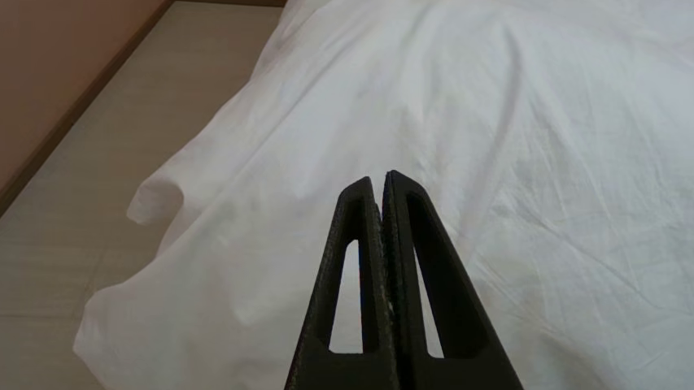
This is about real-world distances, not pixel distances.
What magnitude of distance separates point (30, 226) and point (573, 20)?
1124mm

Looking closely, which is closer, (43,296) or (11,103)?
(43,296)

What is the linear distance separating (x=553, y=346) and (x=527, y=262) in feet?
0.24

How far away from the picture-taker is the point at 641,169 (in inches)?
16.74

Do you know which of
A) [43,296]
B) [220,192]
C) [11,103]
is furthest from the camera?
[11,103]

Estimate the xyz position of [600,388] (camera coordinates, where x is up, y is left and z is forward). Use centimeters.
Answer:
(-16.0, -20.9, 43.3)

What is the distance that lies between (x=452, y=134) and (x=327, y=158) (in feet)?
0.34

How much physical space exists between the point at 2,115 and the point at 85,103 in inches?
16.42

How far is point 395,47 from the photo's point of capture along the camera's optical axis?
1.545 ft

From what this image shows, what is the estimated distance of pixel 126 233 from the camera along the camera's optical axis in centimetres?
114.1

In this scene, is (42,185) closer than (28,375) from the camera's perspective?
No

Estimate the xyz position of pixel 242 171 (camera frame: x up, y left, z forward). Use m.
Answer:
(0.019, 0.084, 0.424)

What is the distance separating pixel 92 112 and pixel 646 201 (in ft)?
5.07

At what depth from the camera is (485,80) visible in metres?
0.45

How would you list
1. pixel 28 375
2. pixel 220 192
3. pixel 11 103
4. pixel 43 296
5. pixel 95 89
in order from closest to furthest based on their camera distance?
pixel 220 192 → pixel 28 375 → pixel 43 296 → pixel 11 103 → pixel 95 89

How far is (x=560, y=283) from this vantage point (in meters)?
0.42

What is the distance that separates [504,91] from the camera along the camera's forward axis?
17.55 inches

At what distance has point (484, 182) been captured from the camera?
42.5 cm

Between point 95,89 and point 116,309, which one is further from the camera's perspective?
point 95,89

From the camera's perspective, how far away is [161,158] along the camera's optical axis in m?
1.40

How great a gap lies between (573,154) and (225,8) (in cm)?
232.8

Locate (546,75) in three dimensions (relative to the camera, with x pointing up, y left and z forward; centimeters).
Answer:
(9.9, -16.6, 44.7)

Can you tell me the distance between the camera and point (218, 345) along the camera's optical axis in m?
0.46
